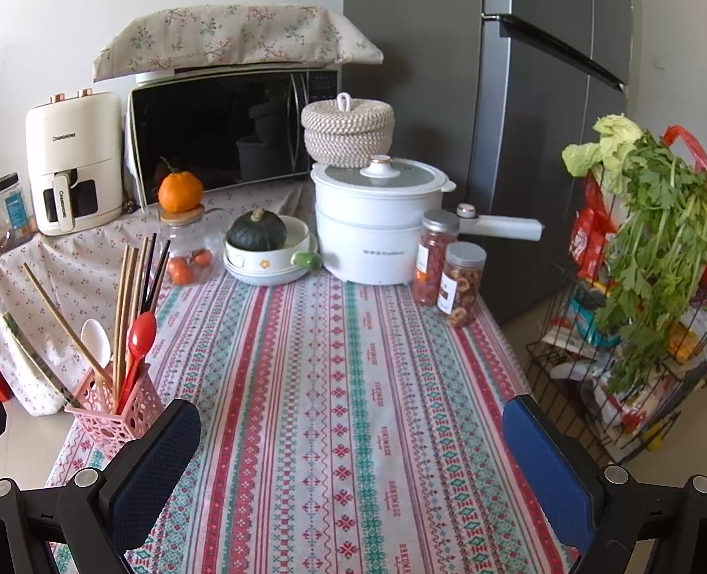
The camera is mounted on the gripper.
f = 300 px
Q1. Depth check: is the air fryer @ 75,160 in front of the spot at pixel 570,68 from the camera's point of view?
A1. Yes

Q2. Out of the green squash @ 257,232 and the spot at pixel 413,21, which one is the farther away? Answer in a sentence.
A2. The spot at pixel 413,21 is deeper.

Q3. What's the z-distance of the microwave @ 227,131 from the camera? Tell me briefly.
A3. About 65.7 cm.

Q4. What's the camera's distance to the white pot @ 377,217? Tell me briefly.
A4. Close to 54.0 cm.

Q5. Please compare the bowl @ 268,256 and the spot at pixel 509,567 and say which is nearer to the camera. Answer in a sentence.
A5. The spot at pixel 509,567 is closest.

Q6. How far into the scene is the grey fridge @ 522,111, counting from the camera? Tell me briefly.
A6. Estimated at 63.3 cm.

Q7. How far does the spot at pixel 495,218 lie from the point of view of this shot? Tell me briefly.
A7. Close to 63.2 cm.

